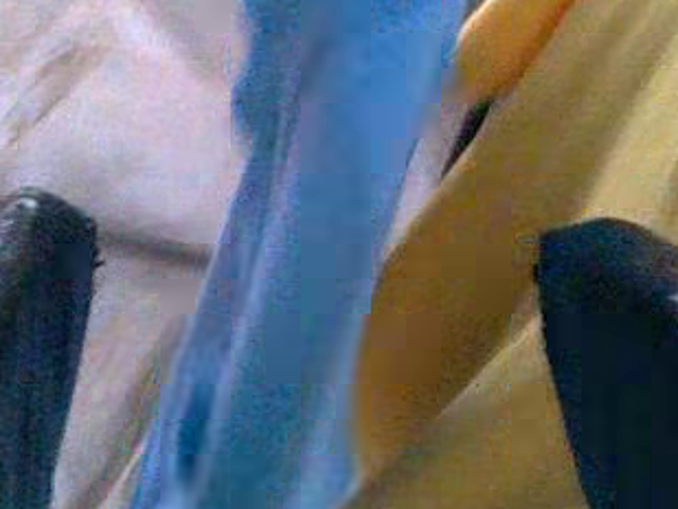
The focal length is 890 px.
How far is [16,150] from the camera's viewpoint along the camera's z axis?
36.34 inches

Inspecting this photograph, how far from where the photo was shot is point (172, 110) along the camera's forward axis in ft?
3.287

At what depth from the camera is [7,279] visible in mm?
73

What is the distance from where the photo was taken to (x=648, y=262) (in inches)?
3.47

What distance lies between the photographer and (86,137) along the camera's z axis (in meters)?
0.956

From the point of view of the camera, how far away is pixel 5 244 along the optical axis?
0.254 feet

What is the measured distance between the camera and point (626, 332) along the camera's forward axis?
8.6 cm

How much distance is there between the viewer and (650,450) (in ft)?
0.267

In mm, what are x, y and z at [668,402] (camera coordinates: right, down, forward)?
(27, 12, 78)

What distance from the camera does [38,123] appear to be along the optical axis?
94.6 centimetres
